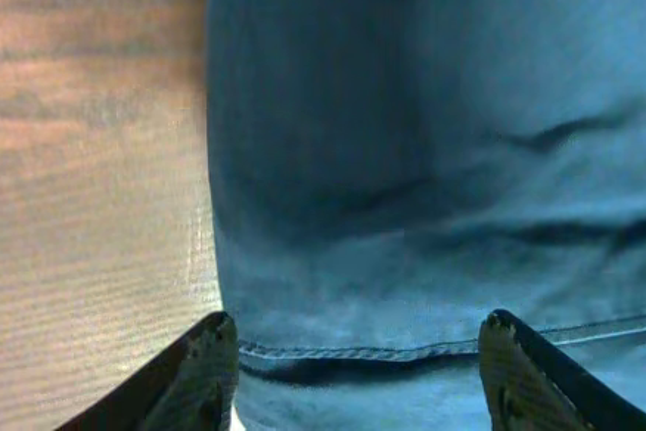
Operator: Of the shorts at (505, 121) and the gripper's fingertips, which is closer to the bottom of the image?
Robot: the gripper's fingertips
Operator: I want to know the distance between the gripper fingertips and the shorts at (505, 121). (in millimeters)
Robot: 101
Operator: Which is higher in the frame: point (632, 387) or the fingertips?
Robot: the fingertips
